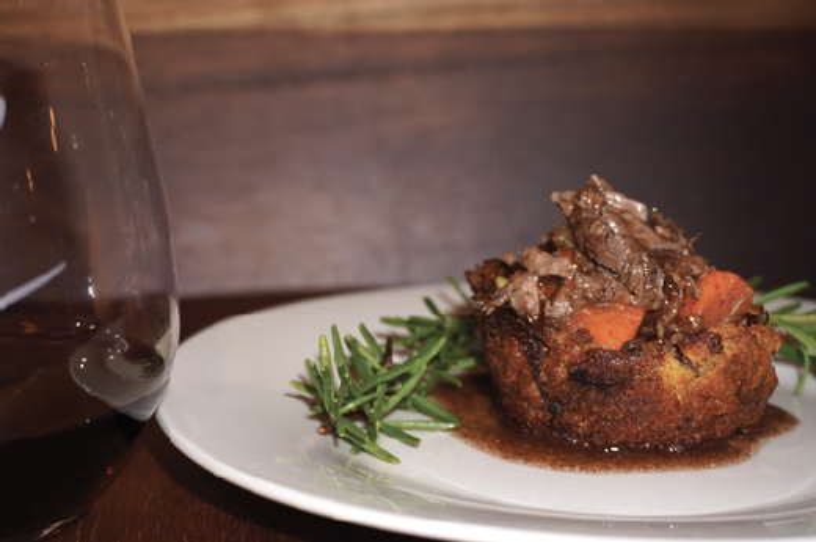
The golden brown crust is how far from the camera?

The golden brown crust sits 293 mm from the camera.

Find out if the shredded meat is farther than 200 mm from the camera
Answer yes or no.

yes

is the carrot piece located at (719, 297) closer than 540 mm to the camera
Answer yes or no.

yes

